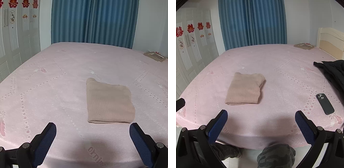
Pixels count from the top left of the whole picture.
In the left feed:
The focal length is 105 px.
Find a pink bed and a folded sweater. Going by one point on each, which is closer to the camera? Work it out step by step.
Pink bed: pixel (43, 100), depth ≈ 48.4 cm
Folded sweater: pixel (109, 103), depth ≈ 42.6 cm
Comparison: 42.6 < 48.4
Answer: folded sweater
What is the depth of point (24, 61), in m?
1.721
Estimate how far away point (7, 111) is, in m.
0.391
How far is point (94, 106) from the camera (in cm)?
41.7
